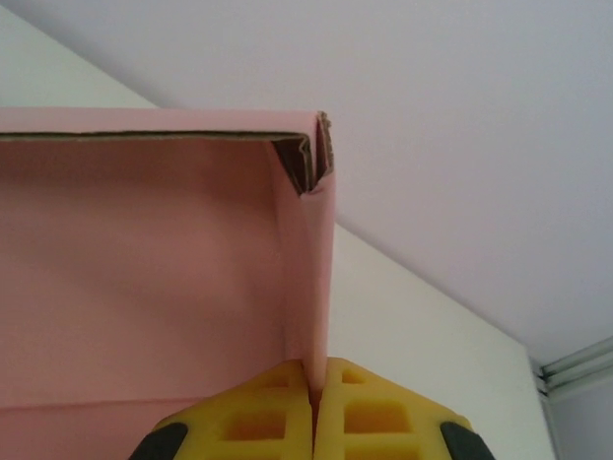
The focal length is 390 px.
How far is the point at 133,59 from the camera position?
19.41 inches

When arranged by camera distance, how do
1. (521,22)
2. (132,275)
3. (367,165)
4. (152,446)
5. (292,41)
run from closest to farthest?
(152,446) → (132,275) → (521,22) → (292,41) → (367,165)

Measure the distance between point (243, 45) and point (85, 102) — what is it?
0.191 metres

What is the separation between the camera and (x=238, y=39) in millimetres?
444

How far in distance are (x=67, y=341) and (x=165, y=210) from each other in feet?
0.207

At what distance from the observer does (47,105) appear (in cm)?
40.0

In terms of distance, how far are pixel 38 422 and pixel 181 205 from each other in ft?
0.342

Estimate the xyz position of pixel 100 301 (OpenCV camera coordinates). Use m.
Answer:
(-0.074, 0.026, 0.137)

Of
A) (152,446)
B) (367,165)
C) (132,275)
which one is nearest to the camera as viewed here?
(152,446)

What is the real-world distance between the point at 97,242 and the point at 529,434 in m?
0.560

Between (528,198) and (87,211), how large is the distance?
1.624 feet

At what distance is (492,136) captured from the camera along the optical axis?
1.441ft

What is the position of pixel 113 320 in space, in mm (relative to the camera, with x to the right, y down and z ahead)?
(-70, 33, 139)

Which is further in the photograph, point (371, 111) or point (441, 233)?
point (441, 233)

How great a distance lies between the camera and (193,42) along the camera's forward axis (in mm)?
460

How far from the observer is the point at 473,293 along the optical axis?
0.596 meters

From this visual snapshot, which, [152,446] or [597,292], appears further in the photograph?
[597,292]

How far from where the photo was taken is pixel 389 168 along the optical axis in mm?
499

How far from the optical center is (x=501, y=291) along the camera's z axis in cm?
57.9

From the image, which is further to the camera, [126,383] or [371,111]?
[371,111]

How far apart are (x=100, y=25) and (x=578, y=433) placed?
87.3cm

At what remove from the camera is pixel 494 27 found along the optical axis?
37.3 cm

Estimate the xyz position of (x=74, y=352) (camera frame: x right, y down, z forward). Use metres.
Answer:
(-0.085, 0.045, 0.140)
